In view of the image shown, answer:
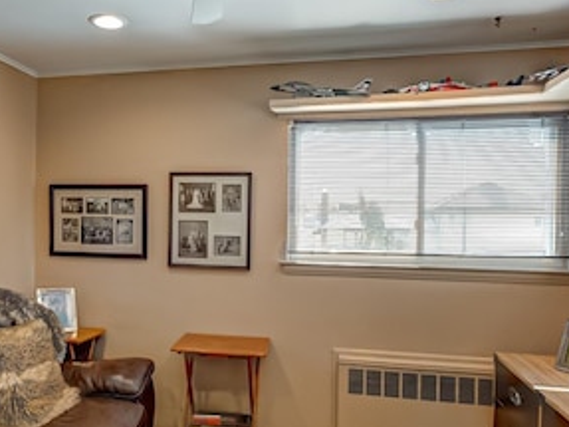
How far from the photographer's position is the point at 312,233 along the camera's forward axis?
10.9 feet

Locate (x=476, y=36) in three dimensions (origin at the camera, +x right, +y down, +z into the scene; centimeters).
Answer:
(104, -98, 305)

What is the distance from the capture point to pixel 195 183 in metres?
3.30

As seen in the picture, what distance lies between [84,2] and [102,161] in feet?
4.24

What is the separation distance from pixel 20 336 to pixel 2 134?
1417mm

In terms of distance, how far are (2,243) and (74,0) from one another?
166cm

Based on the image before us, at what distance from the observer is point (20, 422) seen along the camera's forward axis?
7.15ft

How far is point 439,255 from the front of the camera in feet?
10.6

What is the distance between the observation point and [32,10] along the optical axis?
2384 mm

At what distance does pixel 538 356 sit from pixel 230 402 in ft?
5.92

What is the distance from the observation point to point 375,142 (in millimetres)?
3287

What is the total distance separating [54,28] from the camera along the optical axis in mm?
2631

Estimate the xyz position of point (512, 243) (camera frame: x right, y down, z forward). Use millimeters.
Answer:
(1301, 185, 3196)

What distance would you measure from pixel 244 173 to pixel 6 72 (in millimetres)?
1702

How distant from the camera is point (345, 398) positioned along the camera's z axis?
312 centimetres

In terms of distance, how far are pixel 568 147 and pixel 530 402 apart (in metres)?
1.52

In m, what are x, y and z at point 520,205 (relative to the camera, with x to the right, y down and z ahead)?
(1.34, -0.04, 3.21)

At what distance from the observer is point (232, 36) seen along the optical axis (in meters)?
2.88
